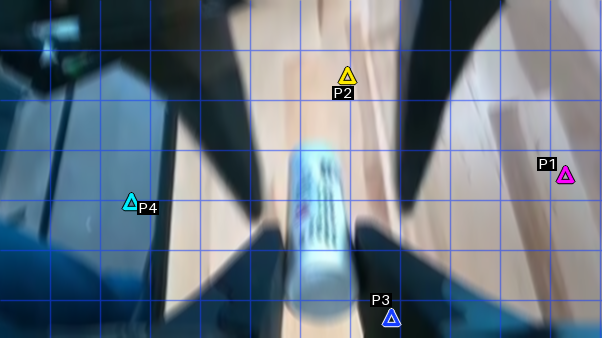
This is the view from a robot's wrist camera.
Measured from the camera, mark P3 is eight centimetres away.
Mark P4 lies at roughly one hundred sixty-six centimetres from the camera.
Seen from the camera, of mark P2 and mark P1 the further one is mark P2.
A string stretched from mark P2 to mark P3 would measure thirty-five centimetres.
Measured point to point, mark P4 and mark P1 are one hundred sixty-one centimetres apart.
